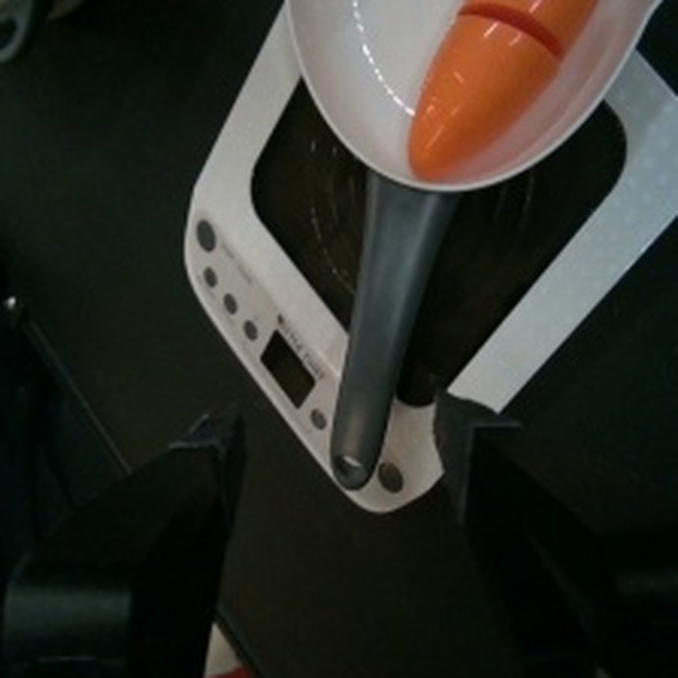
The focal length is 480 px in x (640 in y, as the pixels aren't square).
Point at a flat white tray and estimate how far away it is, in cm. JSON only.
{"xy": [255, 267], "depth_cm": 23.7}
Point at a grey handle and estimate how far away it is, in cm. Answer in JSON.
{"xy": [394, 286], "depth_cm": 17.9}
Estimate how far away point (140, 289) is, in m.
0.290
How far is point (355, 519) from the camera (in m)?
0.253
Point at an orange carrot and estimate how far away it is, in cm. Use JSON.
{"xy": [503, 74], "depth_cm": 14.8}
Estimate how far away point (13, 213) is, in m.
0.329
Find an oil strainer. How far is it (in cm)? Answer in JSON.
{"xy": [382, 55], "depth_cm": 18.6}
